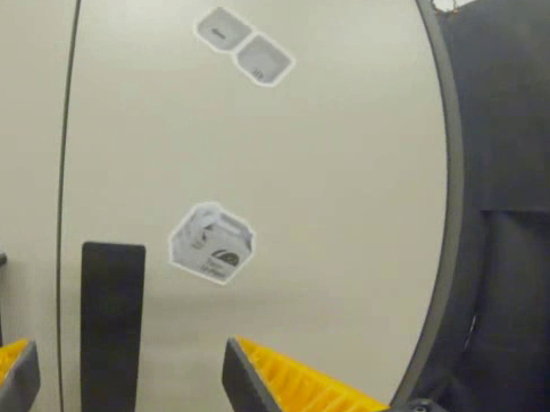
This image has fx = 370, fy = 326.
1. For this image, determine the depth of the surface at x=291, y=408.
It's about 10.2 cm away.
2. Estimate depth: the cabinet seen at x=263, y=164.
The depth is 21.2 cm.
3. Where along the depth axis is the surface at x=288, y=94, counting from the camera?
21.6 cm or so.
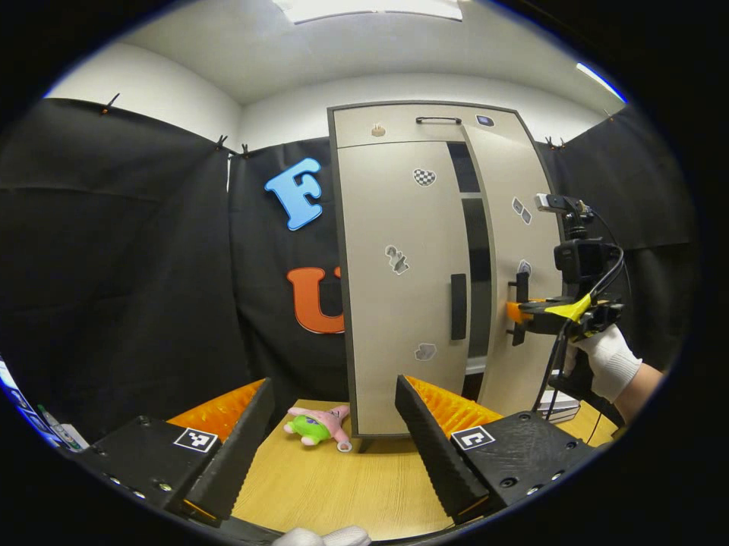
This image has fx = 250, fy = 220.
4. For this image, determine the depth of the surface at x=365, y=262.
It's about 45.8 cm away.
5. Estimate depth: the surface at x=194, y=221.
The depth is 67.7 cm.
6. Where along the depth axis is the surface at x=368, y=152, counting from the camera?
45.3 cm or so.
